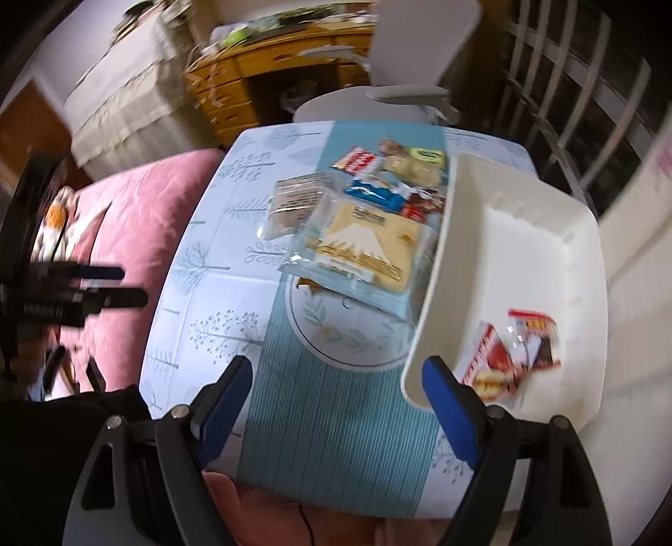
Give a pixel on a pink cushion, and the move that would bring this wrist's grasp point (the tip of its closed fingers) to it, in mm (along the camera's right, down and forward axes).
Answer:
(139, 234), offset (-634, -210, 502)

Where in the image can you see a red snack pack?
(513, 353)

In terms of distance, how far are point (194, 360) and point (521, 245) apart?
0.519 m

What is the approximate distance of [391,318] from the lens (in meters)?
0.310

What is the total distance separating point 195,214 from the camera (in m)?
0.431

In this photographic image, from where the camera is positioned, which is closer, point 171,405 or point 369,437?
point 369,437

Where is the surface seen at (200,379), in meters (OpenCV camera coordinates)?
(-0.195, 0.128, 0.313)

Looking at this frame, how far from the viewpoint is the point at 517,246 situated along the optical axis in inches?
12.46

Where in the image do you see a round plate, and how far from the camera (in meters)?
[344, 336], 0.310 meters

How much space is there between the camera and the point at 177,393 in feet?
1.013

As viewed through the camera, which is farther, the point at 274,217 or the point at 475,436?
the point at 274,217

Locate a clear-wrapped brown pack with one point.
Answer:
[298,202]

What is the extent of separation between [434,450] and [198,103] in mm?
1796

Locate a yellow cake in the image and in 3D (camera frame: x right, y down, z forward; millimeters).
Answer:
(361, 248), at (27, -46, 285)

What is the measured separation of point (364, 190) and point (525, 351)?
0.280 metres

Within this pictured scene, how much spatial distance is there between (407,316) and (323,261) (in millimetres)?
109

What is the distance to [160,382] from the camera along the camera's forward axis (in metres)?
0.318

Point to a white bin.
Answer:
[559, 260]

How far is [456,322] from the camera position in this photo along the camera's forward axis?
29.4 centimetres

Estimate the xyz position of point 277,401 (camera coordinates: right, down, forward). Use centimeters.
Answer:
(-7.4, 13.9, 29.2)

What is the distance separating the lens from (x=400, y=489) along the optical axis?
0.232 metres

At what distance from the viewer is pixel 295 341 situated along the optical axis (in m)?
0.316

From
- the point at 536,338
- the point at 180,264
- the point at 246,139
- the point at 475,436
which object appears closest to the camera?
the point at 475,436
